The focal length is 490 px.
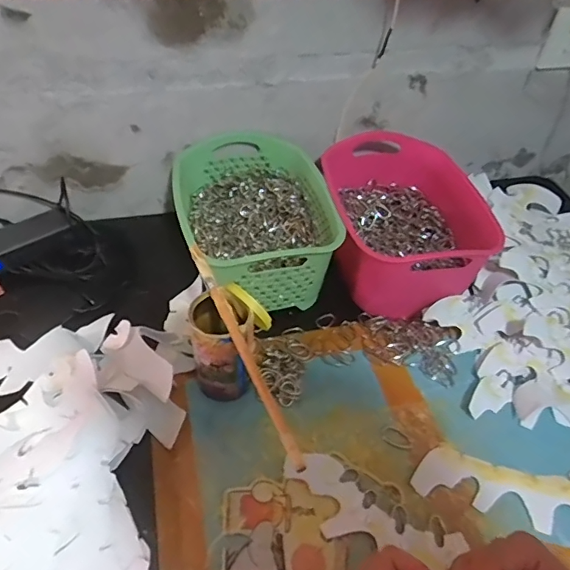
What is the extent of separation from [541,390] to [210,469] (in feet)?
1.283

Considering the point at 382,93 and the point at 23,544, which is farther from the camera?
the point at 382,93

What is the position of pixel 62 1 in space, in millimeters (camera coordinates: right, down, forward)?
(-254, -323, 554)

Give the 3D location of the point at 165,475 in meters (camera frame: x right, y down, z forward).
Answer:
(-0.122, 0.194, 0.495)

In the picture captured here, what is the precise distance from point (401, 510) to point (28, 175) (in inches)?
25.65

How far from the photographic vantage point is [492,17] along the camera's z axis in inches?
28.30

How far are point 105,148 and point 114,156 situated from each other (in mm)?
17

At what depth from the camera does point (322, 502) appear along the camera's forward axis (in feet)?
1.569

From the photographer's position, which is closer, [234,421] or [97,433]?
[97,433]

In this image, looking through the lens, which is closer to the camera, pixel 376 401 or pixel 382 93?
pixel 376 401

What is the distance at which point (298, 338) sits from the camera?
623mm

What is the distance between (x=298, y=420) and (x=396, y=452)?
0.111 m

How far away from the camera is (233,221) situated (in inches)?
27.98

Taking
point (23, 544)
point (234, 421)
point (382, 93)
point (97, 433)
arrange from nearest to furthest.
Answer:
1. point (23, 544)
2. point (97, 433)
3. point (234, 421)
4. point (382, 93)

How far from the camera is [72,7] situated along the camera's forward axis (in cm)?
56.1

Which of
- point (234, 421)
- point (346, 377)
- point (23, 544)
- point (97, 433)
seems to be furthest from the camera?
point (346, 377)

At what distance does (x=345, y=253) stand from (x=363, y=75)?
0.285m

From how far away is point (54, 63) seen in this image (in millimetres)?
602

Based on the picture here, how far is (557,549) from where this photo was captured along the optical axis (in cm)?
47.2

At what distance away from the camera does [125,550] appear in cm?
43.4

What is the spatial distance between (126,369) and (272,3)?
47.9cm

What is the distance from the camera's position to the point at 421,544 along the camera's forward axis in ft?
1.498

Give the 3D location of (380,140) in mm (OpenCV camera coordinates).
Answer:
(149, -225, 760)
